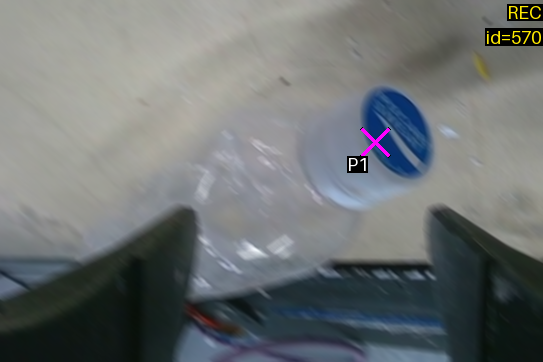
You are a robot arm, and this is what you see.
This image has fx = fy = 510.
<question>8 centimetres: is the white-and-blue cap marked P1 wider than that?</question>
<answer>no</answer>
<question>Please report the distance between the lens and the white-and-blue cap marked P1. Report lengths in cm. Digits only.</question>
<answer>13</answer>
